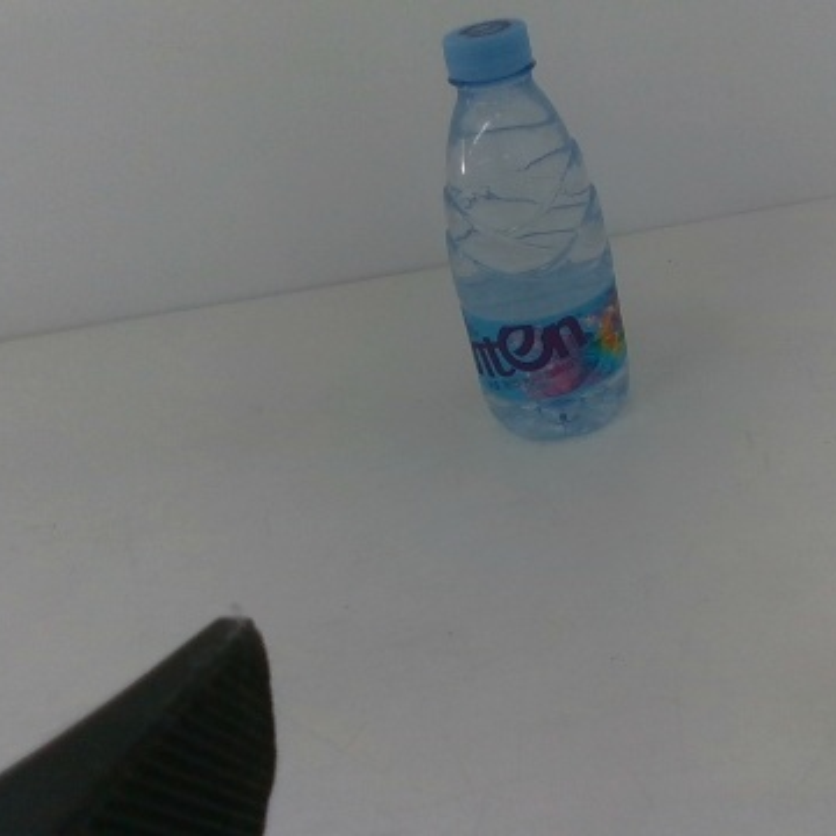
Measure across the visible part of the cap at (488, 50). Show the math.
Physical size ≈ 3.0 cm
Edge pixels: (447, 59), (527, 43)
Size in the image = √((527 − 447)² + (59 − 43)²) = 82 px
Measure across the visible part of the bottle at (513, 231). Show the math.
Physical size ≈ 6.2 cm
Edge pixels: (448, 247), (600, 212)
Size in the image = √((600 − 448)² + (247 − 212)²) = 156 px
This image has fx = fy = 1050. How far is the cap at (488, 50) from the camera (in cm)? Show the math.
Distance = focal length × physical size / size in the image = 1050 × 3.0 / 82 = 38.4 cm
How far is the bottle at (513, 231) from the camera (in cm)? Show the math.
Distance = focal length × physical size / size in the image = 1050 × 6.2 / 156 = 41.7 cm
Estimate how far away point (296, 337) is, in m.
0.60
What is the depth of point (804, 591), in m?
0.35
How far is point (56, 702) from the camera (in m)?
0.37
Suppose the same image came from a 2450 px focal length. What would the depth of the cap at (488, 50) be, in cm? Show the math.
Distance = focal length × physical size / size in the image = 2450 × 3.0 / 82 = 89.6 cm
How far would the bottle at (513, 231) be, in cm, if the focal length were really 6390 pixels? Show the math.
Distance = focal length × physical size / size in the image = 6390 × 6.2 / 156 = 254.0 cm
